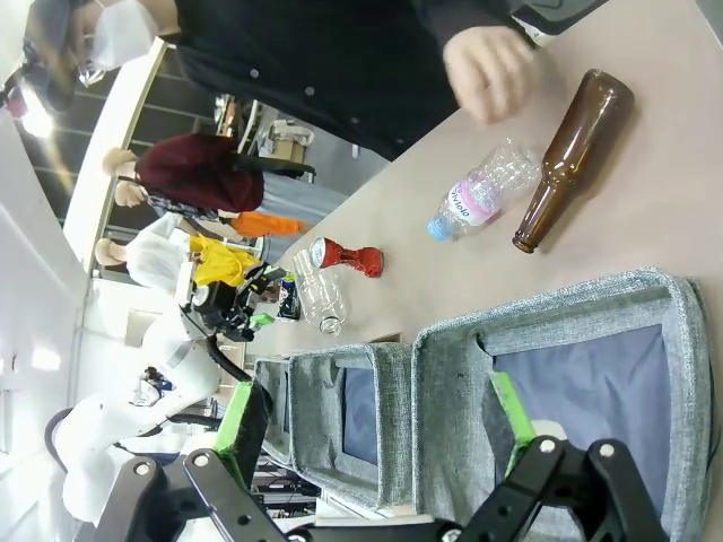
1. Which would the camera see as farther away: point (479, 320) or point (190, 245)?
point (190, 245)
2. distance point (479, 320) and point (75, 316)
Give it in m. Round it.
5.2m
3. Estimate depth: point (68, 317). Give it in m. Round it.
3.9m
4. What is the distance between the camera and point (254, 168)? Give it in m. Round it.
2.0m
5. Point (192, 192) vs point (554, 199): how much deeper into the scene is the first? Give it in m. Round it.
1.6m
